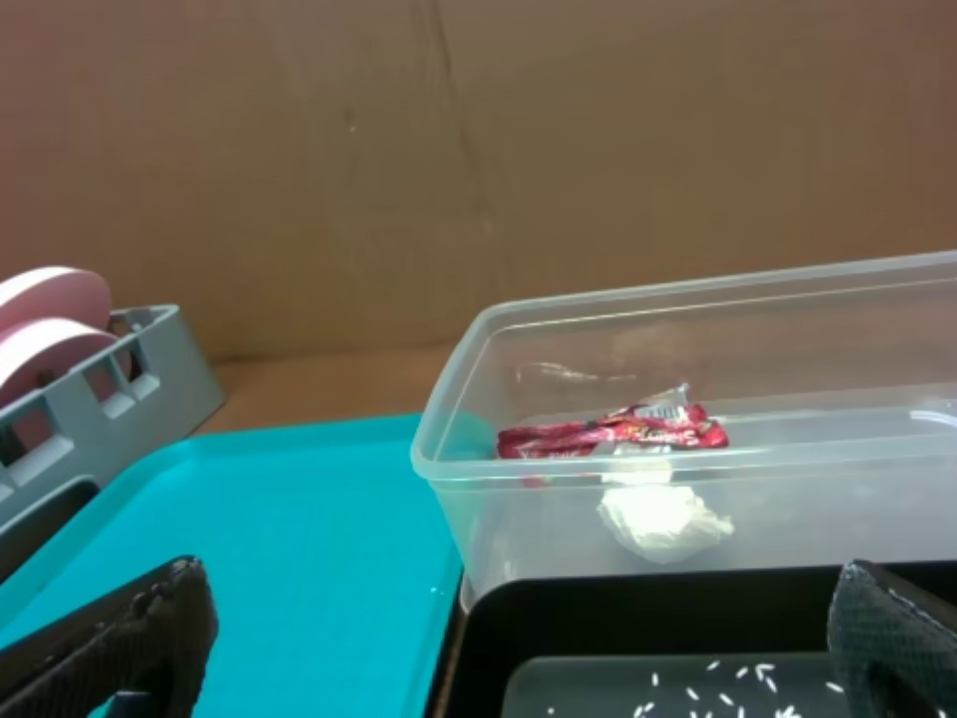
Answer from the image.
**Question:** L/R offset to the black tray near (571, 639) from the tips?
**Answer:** Maybe 0.9 in to the right.

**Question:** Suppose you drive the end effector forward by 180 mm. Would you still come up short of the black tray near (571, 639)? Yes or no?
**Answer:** No

